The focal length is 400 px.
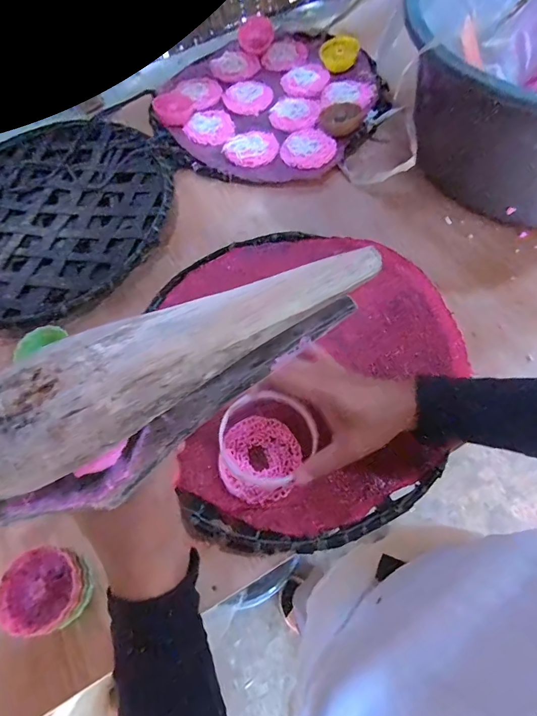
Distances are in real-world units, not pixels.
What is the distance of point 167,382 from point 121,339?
30mm

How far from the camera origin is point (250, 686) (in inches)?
41.54

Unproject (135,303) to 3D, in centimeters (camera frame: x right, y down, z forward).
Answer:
(-16.5, -6.7, 49.2)

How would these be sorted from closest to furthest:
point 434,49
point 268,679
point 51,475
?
point 51,475 < point 434,49 < point 268,679

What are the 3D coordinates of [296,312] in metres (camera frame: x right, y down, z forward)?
(0.013, -0.021, 0.183)

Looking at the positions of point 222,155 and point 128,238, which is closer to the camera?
point 128,238

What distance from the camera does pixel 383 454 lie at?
38.2 cm

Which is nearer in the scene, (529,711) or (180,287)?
(529,711)

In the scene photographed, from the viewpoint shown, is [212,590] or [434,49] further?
[434,49]

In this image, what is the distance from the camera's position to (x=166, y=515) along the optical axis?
24.6 centimetres

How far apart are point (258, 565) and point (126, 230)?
42.6cm

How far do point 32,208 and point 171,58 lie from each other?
0.50m

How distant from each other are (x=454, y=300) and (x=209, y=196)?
354 mm

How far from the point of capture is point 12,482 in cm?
16.1

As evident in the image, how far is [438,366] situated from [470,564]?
200mm

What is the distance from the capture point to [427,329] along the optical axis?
0.43 metres

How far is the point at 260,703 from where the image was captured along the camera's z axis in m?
1.03

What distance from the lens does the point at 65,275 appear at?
497 mm

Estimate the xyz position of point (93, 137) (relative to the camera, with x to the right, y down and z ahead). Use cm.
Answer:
(-27.0, -33.9, 61.1)

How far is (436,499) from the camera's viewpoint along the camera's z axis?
121.8 centimetres

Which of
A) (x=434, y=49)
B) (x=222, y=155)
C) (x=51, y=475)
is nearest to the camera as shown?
(x=51, y=475)

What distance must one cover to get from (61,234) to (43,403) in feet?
1.45

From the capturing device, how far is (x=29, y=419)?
0.17 metres
